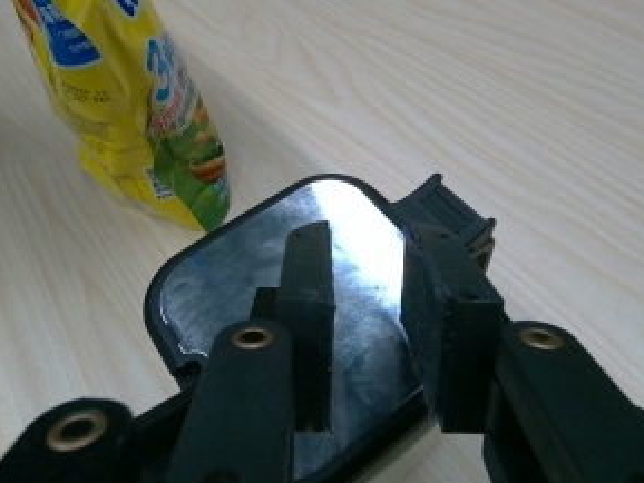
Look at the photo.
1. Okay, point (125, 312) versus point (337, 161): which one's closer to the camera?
Point (125, 312).
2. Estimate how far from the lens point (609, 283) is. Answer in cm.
21.3 cm.
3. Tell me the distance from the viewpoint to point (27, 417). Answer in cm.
20.5 cm.
